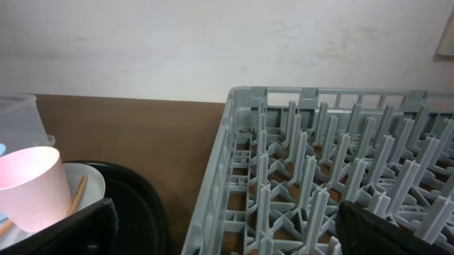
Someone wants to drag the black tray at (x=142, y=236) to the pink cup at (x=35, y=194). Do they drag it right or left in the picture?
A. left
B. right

A

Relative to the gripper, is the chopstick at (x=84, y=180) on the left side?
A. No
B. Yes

B

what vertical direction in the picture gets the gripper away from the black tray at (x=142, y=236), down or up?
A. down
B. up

B

